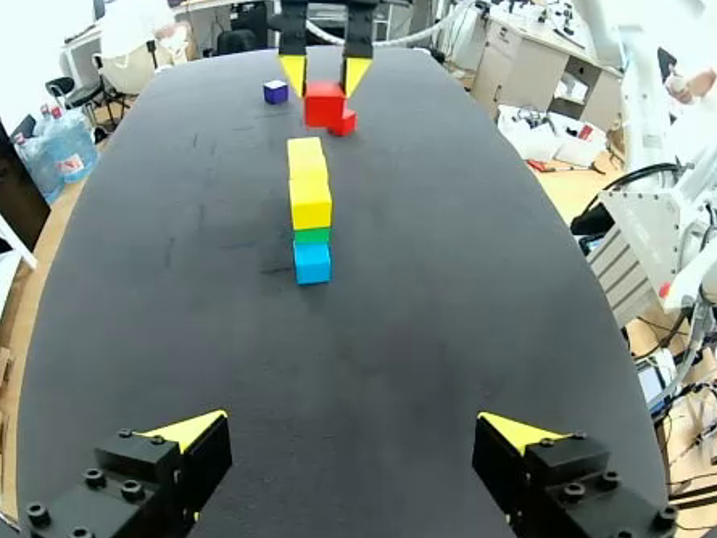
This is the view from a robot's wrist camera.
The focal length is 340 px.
Camera-to-pixel <111, 240> range? Report lengths in cm. Roughly is fine. Say it as you would aloud. -> Thirty-three centimetres.
Order pixel <509, 110> and pixel <395, 92> by distance to the camera: which is closest? -> Pixel <395, 92>.
What is the distance between the camera and pixel <103, 108>? Report lengths in cm. Roughly is fine. Say it as you would aloud. -> One hundred seventy-three centimetres.
Say the depth of pixel <402, 450>. Report lengths in cm. Roughly is fine. Say it as you would aloud. -> Twenty-four centimetres.
Is pixel <102, 174> nearer the camera than pixel <598, 305>, or is it the reverse? -> Pixel <598, 305>.
Could you tell me how far apart pixel <402, 450> and pixel <111, 240> really are? Report lengths in cm. Roughly is fine. Say it as you would aloud. -> Thirty-nine centimetres.
